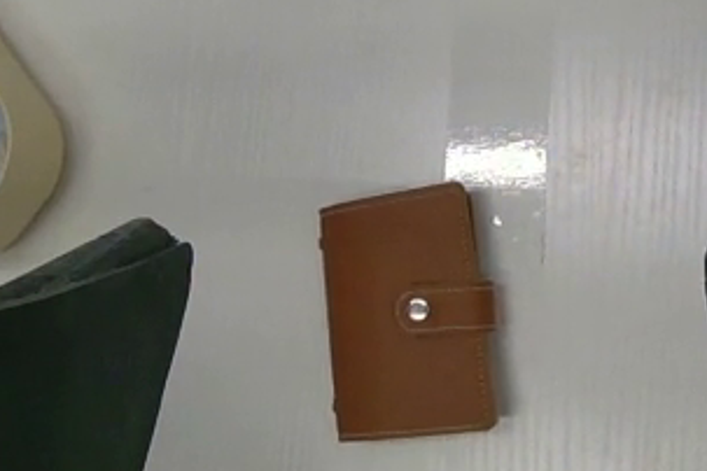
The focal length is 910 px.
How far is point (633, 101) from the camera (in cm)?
38.9
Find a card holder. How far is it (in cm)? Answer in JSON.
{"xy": [409, 294], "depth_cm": 39.3}
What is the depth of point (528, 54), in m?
0.41
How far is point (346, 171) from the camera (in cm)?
43.0
